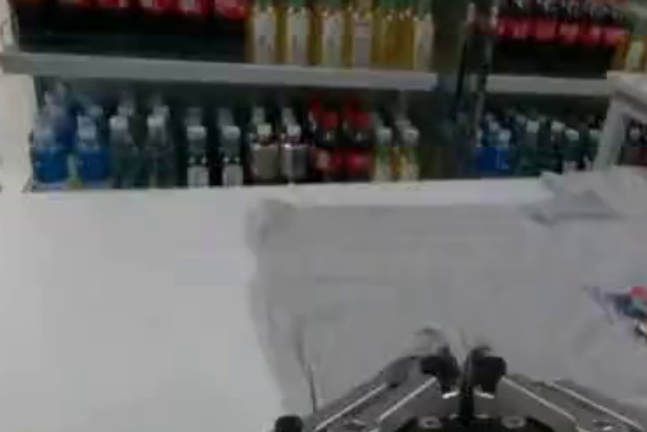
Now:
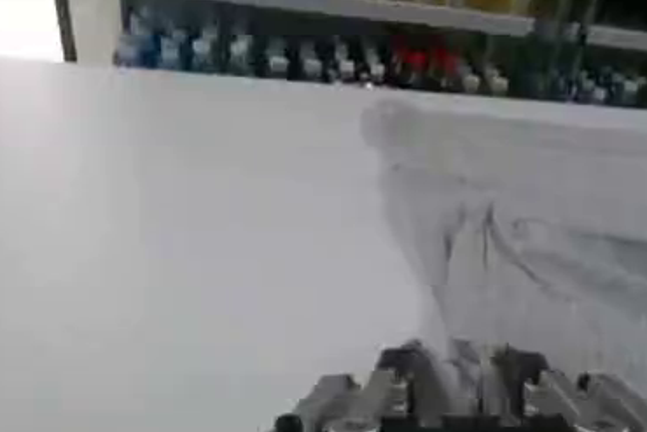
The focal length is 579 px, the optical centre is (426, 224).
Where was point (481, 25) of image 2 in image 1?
[389, 83]
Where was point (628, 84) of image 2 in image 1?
[530, 124]
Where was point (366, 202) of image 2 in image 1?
[255, 304]
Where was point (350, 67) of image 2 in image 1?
[267, 130]
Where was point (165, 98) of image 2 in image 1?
[79, 220]
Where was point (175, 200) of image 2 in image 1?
[91, 323]
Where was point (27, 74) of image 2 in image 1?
out of view
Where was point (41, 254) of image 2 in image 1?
out of view
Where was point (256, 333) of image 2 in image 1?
out of view
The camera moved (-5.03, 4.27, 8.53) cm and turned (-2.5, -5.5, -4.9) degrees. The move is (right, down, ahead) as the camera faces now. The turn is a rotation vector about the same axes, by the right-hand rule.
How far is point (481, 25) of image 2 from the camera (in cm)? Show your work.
Match in image 1: (389, 83)
Lens distortion: small
Corrected for the turn = (389, 83) rotated by (2.5, 5.5, 4.9) degrees = (458, 56)
Parallax in y = 56 − 25 = 31 px
Pixels from centre = 56 − 224 = -168 px
Depth = (focal length × move down − pixels from centre × move ahead) / parallax = (579 × 4.27 − (-168) × 8.53) / 31 = (2472.33 − (-1433.04)) / 31 = 3905.37 / 31 = 126.0 cm
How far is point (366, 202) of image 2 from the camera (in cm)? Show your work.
Match in image 1: (255, 304)
Lens distortion: small
Corrected for the turn = (255, 304) rotated by (2.5, 5.5, 4.9) degrees = (310, 265)
Parallax in y = 265 − 202 = 63 px
Pixels from centre = 265 − 224 = 41 px
Depth = (focal length × move down − pixels from centre × move ahead) / parallax = (579 × 4.27 − 41 × 8.53) / 63 = (2472.33 − 349.73) / 63 = 2122.6 / 63 = 33.7 cm
